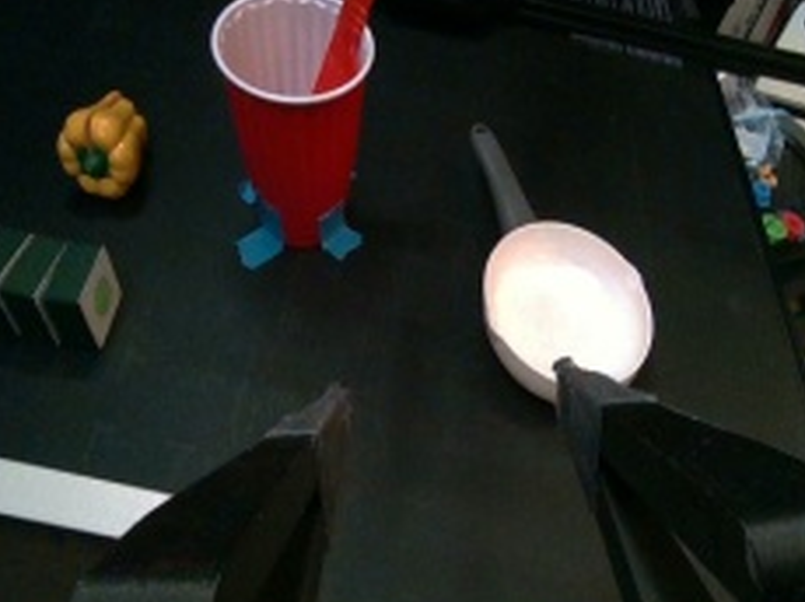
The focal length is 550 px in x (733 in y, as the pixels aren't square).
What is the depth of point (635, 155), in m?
0.557
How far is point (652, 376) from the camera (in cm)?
41.7
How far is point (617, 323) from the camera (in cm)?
41.5
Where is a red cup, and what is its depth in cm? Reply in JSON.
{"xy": [299, 145], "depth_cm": 34.6}
